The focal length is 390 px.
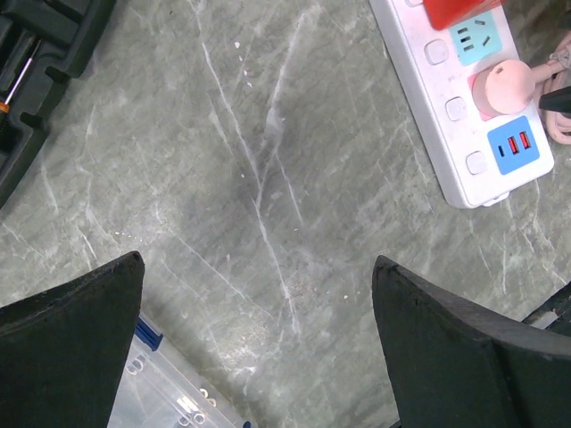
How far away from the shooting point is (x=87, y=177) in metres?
0.273

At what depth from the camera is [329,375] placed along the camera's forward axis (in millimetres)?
315

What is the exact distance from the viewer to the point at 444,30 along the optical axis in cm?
27.0

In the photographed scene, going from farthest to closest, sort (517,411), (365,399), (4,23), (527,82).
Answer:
(365,399), (527,82), (4,23), (517,411)

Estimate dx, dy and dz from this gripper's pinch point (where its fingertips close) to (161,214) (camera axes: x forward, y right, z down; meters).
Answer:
(0.134, -0.081, -0.018)

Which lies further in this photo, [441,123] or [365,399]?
[365,399]

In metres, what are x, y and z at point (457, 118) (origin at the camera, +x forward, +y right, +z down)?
(0.278, 0.122, -0.068)

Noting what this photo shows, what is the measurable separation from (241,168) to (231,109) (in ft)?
0.144

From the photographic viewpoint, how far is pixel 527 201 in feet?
1.071

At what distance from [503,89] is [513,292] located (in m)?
0.173

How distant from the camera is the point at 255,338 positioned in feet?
0.993

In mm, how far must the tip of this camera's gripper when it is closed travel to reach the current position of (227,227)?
146

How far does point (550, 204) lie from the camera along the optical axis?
33.0 cm

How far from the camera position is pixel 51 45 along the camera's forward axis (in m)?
0.239

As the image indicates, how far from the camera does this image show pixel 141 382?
256 millimetres

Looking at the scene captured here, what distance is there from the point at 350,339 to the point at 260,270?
0.309ft

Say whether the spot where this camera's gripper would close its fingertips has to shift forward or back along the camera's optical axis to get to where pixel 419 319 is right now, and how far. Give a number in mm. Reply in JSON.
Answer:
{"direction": "back", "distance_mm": 48}

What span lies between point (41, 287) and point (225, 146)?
0.560 feet

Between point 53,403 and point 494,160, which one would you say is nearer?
point 53,403

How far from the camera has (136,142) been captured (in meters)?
0.276

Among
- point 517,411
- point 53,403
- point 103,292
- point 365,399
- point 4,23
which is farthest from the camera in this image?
point 365,399

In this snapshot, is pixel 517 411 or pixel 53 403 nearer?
pixel 517 411

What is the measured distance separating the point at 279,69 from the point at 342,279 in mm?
169

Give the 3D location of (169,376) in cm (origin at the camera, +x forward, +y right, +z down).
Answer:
(25.5, -7.8, 11.0)

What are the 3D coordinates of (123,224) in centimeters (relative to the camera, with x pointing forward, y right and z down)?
(28.0, -12.0, 0.8)

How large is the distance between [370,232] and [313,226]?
0.047 metres

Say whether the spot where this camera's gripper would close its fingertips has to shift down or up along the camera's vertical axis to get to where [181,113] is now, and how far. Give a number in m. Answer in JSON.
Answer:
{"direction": "up", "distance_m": 0.092}
